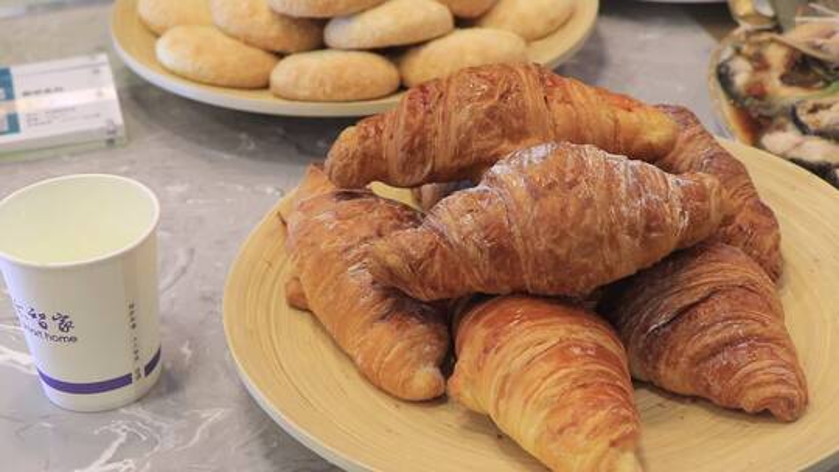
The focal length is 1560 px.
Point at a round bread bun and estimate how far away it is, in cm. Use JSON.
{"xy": [334, 76], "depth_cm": 91.3}
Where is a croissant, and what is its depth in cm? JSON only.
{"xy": [550, 227], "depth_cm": 68.0}
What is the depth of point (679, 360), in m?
0.692
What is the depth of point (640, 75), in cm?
104.5
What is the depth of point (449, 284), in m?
0.692
